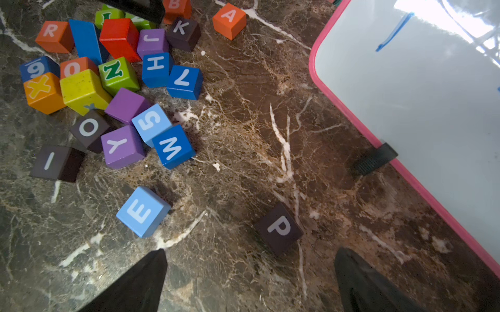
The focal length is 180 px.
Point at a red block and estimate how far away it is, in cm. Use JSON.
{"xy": [118, 38], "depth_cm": 18.4}
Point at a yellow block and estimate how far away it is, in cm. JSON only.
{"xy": [84, 92], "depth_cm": 16.4}
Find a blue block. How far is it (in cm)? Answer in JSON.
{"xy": [144, 209], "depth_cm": 14.9}
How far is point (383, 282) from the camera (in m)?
0.068
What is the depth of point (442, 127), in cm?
12.4
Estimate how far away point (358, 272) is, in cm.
7.4
